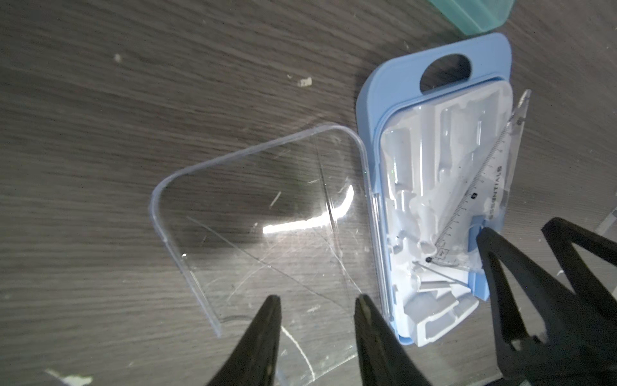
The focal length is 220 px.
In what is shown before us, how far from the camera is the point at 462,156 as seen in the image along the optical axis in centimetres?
12.3

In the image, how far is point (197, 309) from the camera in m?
0.12

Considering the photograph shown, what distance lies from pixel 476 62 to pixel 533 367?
0.508 ft

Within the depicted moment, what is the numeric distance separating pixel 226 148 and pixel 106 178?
4.8 cm

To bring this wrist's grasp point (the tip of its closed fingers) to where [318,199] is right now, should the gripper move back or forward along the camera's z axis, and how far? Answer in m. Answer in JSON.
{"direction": "forward", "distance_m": 0.031}

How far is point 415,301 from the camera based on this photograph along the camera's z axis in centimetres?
15.1

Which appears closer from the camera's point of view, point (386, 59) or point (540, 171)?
point (386, 59)

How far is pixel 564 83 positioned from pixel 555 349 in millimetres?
197

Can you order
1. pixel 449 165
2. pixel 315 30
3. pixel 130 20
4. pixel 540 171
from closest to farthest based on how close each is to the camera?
1. pixel 130 20
2. pixel 315 30
3. pixel 449 165
4. pixel 540 171

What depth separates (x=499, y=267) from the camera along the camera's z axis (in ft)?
0.46

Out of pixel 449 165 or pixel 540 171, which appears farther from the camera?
pixel 540 171

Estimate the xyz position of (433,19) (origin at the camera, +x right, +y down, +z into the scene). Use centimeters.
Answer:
(6.9, -8.8, 12.1)

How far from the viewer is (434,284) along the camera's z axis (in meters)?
0.15

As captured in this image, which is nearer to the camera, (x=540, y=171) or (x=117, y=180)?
(x=117, y=180)

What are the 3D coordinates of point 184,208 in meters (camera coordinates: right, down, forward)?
(-0.060, 0.009, 0.102)

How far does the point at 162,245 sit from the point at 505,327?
19.5 cm

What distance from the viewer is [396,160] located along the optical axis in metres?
0.11

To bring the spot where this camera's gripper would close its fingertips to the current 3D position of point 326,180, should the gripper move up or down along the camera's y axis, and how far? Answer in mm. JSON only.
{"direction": "up", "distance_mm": 54}

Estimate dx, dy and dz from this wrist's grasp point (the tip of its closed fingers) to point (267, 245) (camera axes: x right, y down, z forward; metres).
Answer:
(-0.025, -0.020, 0.027)

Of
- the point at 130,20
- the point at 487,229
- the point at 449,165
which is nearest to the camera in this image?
the point at 130,20

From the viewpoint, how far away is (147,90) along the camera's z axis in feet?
0.28

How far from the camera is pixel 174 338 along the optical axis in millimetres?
118

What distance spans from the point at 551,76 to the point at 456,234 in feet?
0.49

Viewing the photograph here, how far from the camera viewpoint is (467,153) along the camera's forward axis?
0.12 m

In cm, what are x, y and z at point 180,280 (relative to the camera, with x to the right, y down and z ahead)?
(-6.7, 4.4, 11.0)

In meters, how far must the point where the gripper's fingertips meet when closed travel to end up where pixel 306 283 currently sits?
0.05

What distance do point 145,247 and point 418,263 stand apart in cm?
15.2
